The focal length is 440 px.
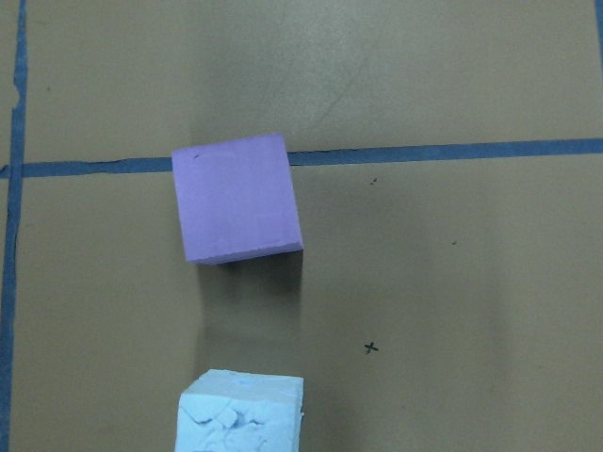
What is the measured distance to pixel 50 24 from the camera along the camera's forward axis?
306 millimetres

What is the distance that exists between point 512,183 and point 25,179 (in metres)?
0.323

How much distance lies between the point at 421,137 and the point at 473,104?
4.1cm

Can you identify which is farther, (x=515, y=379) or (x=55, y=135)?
(x=55, y=135)

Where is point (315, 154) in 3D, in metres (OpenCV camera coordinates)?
(0.008, -0.046, 0.289)

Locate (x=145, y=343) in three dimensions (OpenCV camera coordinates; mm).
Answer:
(-100, 76, 278)

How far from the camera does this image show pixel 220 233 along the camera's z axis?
224 millimetres

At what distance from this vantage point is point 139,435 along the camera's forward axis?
27.2 cm

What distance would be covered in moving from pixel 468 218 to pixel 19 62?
0.326 m

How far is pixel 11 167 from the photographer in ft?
0.968

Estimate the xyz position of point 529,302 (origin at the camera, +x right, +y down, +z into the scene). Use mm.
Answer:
(142, 49, 273)

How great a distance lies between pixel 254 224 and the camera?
0.224 metres

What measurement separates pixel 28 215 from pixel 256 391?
0.637ft

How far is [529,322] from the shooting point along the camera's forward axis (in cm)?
27.1

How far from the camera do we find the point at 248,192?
0.226 m

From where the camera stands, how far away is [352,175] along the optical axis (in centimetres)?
28.6

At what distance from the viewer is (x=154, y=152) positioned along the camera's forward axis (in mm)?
293

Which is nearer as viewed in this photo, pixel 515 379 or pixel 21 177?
pixel 515 379

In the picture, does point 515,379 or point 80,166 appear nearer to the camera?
point 515,379

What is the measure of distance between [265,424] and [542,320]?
18.2 cm

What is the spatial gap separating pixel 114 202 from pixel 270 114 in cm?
12.0
